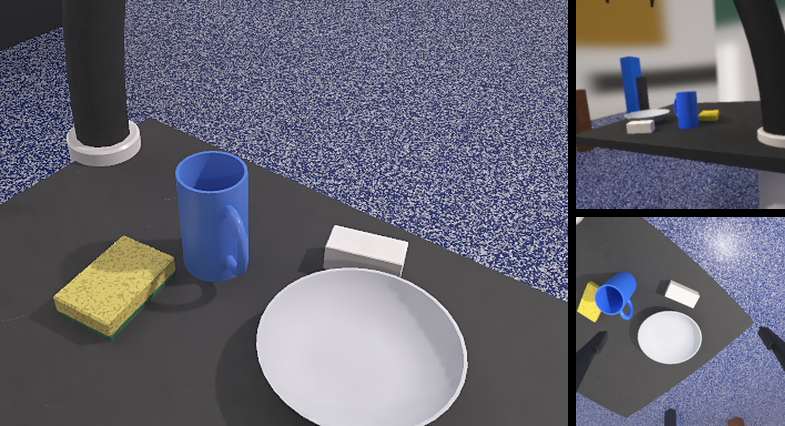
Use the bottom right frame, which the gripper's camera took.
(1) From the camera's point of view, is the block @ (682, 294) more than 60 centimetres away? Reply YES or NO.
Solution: NO.
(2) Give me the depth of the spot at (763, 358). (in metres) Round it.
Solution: 1.53 metres.
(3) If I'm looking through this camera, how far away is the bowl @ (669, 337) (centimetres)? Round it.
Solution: 50 centimetres.
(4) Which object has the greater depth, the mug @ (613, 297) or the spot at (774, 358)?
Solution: The spot at (774, 358).
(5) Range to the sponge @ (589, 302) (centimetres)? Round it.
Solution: 42 centimetres.
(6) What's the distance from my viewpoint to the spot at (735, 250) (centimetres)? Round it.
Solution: 105 centimetres.
